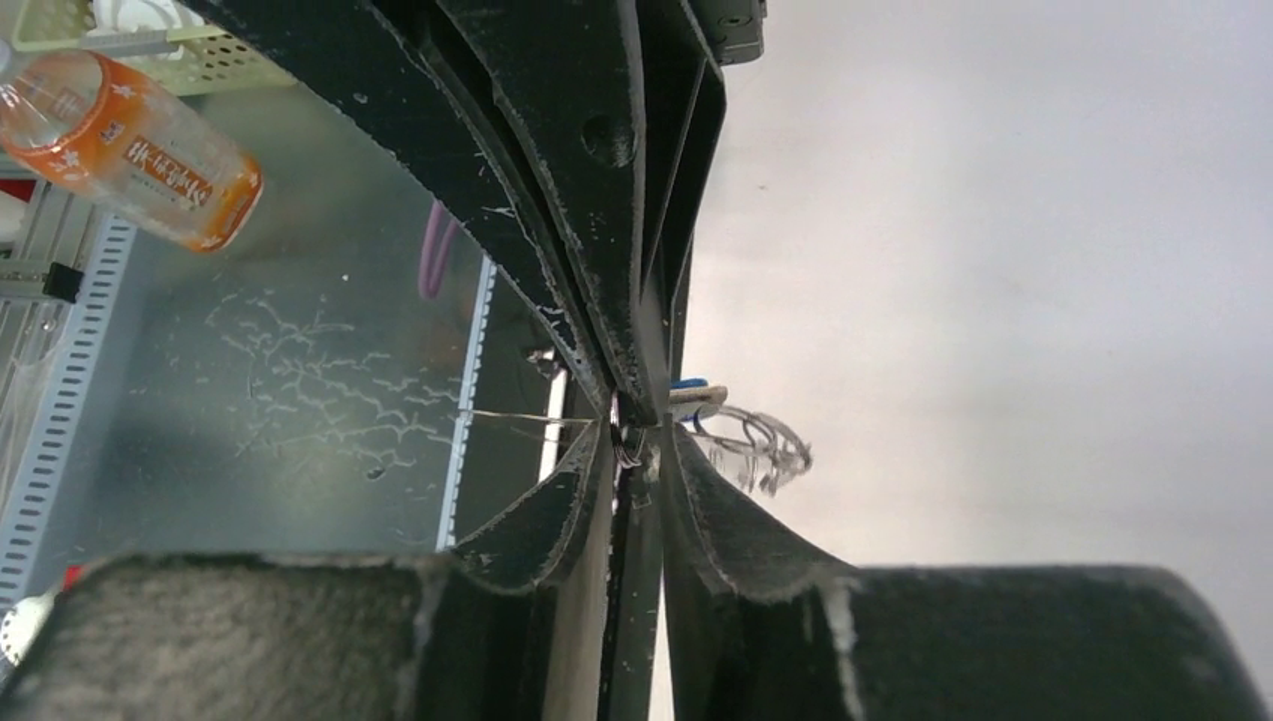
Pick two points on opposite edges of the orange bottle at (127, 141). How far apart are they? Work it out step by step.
Actual size ≈ 9.5 cm
Endpoints: (96, 204), (157, 83)
Size in the image = √((157 - 96)² + (204 - 83)²) = 136 px
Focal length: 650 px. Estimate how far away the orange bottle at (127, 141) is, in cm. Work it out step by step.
Depth = focal length × actual size / size in the image = 650 × 9.5 / 136 = 45.4 cm
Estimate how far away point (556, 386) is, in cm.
48.3
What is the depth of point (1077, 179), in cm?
47.2
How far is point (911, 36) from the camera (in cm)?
52.0
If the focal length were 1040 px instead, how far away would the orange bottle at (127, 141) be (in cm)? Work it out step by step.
Depth = focal length × actual size / size in the image = 1040 × 9.5 / 136 = 72.6 cm
